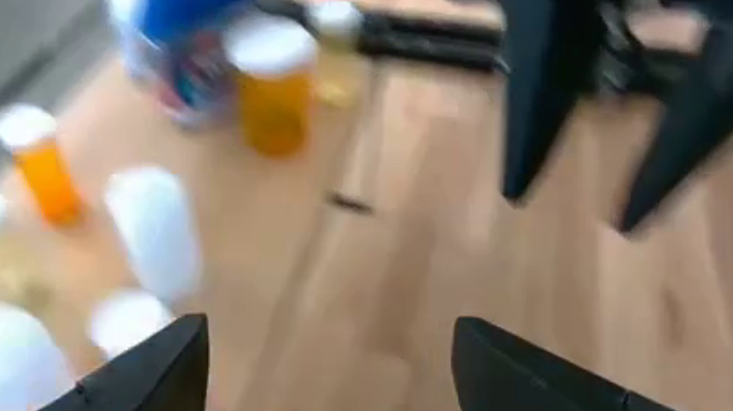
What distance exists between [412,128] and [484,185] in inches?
4.04

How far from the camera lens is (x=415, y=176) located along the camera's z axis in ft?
1.826

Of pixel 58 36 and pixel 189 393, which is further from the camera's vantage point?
pixel 58 36

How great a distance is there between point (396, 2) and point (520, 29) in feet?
2.132

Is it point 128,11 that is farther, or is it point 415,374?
point 415,374

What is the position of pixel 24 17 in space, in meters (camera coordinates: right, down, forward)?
(-1.447, -0.803, 2.335)

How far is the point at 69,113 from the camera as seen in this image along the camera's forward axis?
0.373 meters

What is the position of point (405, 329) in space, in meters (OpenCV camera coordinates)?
(0.028, 0.093, 0.439)

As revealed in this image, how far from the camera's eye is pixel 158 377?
7.3 centimetres

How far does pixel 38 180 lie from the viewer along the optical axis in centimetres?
28.3

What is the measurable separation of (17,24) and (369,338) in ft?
8.236

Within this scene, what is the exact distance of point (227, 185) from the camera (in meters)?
0.328

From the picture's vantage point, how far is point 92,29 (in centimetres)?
228.8

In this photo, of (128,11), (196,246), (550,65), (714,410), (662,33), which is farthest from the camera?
(662,33)

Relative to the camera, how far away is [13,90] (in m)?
1.989

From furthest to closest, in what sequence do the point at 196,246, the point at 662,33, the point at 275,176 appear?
the point at 662,33 > the point at 275,176 > the point at 196,246

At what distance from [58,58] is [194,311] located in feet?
7.420

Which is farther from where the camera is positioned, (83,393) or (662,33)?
(662,33)

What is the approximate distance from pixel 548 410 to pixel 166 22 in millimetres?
299

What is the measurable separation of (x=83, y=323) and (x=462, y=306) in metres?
0.288

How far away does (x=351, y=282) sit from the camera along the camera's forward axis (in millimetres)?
468

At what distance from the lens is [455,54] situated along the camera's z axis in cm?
67.8

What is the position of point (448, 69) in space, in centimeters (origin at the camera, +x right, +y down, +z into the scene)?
(8.8, -15.2, 68.3)
